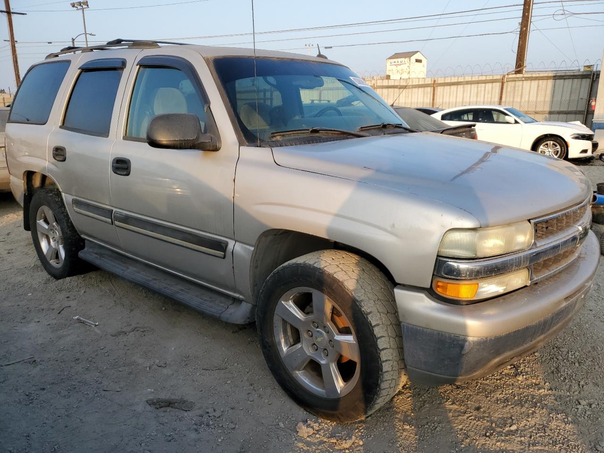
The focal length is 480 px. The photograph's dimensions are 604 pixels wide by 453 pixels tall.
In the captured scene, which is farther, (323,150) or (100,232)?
(100,232)

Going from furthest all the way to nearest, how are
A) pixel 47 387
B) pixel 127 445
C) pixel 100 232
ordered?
pixel 100 232
pixel 47 387
pixel 127 445

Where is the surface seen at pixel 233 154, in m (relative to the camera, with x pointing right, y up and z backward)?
(-0.38, 0.40, -2.66)

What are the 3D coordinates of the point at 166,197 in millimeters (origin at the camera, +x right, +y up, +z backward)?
(-845, 181, -2988)

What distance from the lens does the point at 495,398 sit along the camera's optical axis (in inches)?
104

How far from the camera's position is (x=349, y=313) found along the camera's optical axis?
215 centimetres

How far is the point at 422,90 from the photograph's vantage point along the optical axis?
21203mm

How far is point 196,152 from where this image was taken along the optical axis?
9.26 feet

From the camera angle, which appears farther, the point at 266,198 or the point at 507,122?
the point at 507,122

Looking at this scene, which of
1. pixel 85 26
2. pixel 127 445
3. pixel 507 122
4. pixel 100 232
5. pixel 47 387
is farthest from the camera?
pixel 85 26

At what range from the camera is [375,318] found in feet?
6.85

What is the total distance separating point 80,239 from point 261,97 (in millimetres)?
2300

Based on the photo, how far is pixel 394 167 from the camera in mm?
2307

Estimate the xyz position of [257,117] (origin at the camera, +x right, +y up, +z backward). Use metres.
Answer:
(-0.26, 0.64, -2.80)

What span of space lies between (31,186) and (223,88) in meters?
2.72

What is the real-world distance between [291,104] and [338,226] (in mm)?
1127

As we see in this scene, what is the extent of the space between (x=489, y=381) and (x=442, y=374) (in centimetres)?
96

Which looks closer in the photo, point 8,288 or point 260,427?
point 260,427

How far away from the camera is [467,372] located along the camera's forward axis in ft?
6.65

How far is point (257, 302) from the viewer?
8.65 ft

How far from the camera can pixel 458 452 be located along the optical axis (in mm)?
2227

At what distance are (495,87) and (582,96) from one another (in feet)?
10.2

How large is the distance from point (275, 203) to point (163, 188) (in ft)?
3.04
